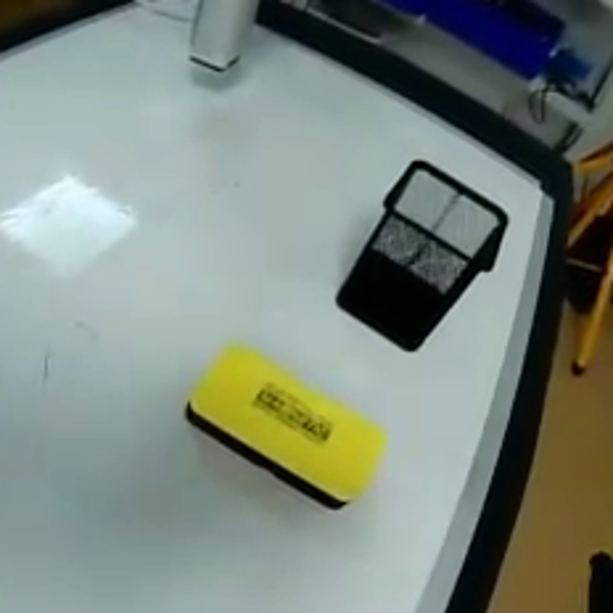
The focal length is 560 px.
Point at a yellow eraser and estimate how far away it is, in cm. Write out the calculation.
Location: (294, 432)
Opposite edges: (205, 376), (372, 478)
Span in pixels = √((372 − 205)² + (478 − 376)²) = 196 px
Actual span ≈ 10.8 cm
Distance from the camera = focal length × actual span / span in pixels = 560 × 10.8 / 196 = 30.9 cm
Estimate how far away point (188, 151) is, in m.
0.47
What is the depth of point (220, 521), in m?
0.28
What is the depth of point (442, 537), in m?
0.31
